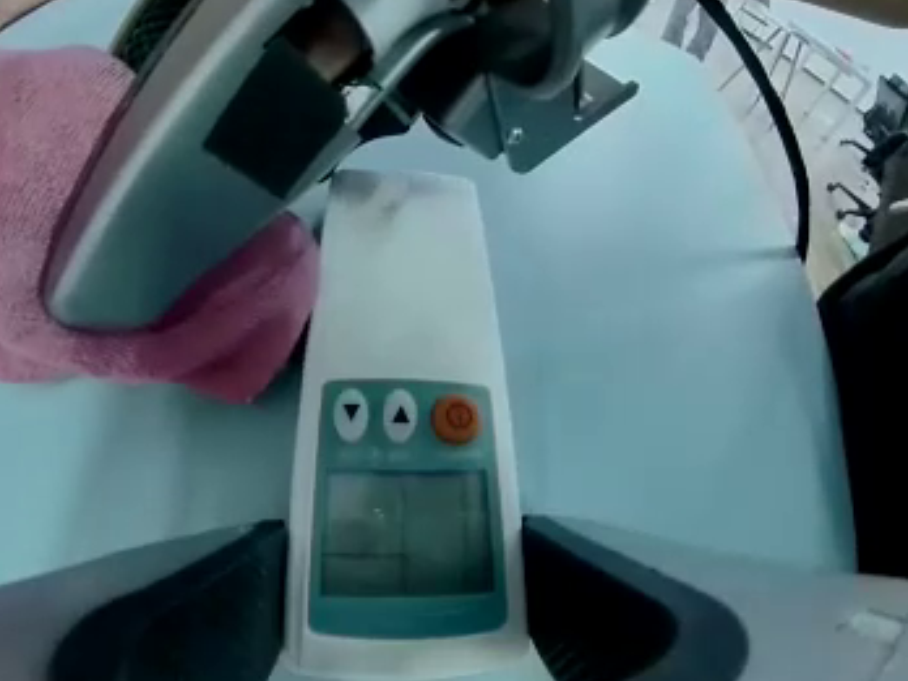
- Does the white remote control measure wider than 2 centimetres across?
Options: No | Yes
- Yes
- How far back from the lens is the white remote control?
Options: 9.0 centimetres | 5.6 centimetres
- 9.0 centimetres
